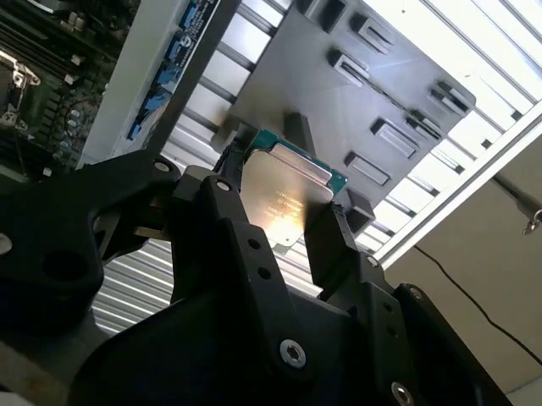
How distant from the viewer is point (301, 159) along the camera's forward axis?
5.34 inches

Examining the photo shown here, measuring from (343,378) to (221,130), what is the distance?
1.100 feet

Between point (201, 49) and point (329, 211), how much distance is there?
0.816 feet

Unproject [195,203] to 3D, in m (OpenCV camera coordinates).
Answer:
(-0.022, 0.000, 0.099)

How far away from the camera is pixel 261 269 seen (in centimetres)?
7.9

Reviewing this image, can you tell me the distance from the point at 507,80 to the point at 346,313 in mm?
383

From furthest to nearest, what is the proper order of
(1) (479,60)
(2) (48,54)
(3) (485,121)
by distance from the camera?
(3) (485,121)
(1) (479,60)
(2) (48,54)

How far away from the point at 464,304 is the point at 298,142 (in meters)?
1.854

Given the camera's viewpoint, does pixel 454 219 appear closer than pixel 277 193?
No

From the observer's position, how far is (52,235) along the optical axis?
6.5 centimetres

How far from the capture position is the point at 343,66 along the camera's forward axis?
317mm

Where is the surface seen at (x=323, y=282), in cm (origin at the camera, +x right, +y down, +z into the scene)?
(2.0, 3.1, 12.7)

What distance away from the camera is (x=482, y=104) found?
365mm

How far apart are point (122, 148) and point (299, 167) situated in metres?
0.144

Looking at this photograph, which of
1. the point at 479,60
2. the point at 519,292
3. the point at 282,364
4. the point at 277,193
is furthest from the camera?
the point at 519,292

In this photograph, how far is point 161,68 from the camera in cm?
20.3

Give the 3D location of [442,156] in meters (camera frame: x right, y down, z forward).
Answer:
(0.207, -0.055, 0.400)

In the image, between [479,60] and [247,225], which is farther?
[479,60]

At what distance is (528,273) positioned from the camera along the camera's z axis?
1.627m

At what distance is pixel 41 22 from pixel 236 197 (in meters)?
0.321

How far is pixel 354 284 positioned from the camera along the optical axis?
0.345 feet

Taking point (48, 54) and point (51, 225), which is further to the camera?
point (48, 54)

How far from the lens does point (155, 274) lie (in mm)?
501
